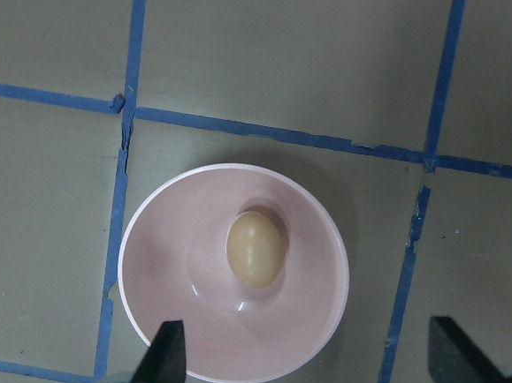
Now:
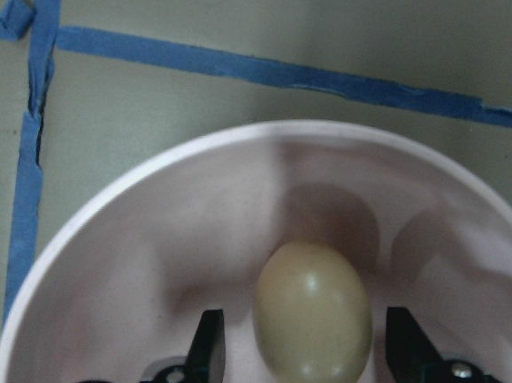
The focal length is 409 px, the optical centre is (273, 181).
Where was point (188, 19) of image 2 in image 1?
[197, 103]
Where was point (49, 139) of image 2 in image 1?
[131, 161]
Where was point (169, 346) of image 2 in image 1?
[187, 263]
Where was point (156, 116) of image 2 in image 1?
[182, 150]
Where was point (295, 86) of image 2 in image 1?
[251, 135]
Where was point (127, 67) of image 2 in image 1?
[168, 126]
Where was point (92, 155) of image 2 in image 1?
[151, 169]
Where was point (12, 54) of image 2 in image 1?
[114, 120]
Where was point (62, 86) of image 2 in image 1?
[137, 135]
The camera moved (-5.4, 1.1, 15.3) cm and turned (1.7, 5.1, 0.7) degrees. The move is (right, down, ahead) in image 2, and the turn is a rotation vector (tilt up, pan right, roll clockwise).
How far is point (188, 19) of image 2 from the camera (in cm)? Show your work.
In image 1: (197, 103)
Lens distortion: small
With the camera's turn undone = (197, 103) rotated by (-1.7, -5.1, -0.7) degrees = (158, 115)
Disparity in y = 115 − 19 = 96 px
Pixels from centre = 115 − 181 = -66 px
Depth = (focal length × move down − pixels from centre × move ahead) ÷ disparity = (409 × 1.1 − (-66) × 15.3) ÷ 96 = (449.9 − (-1009.8)) ÷ 96 = 1459.7 ÷ 96 = 15.2 cm
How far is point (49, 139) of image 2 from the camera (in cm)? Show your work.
In image 1: (131, 161)
Lens distortion: small
With the camera's turn undone = (131, 161) rotated by (-1.7, -5.1, -0.7) degrees = (89, 175)
Disparity in x = 89 − 49 = 40 px
Pixels from centre = 89 − 273 = -184 px
Depth = (focal length × move right − pixels from centre × move ahead) ÷ disparity = (409 × (-5.4) − (-184) × 15.3) ÷ 40 = (-2208.6 − (-2815.2)) ÷ 40 = 606.6 ÷ 40 = 15.2 cm
